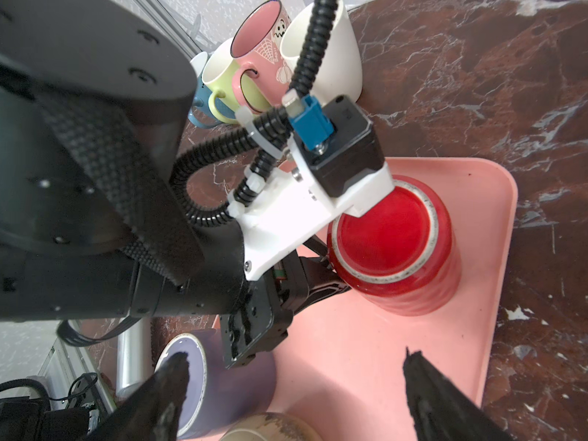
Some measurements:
How far into the scene is pixel (136,316), counting from the camera (m)? -> 0.123
Along the viewing direction, how far away is pixel (372,165) (m)? -> 0.109
Which is the more faraway one, pixel (490,379) or pixel (474,147)? -> pixel (474,147)
please estimate depth for pixel (63,260)
Use m. -> 0.097
How far would I have to move to get from pixel (136,316) to pixel (239,350) in a straight line (m)? -> 0.058
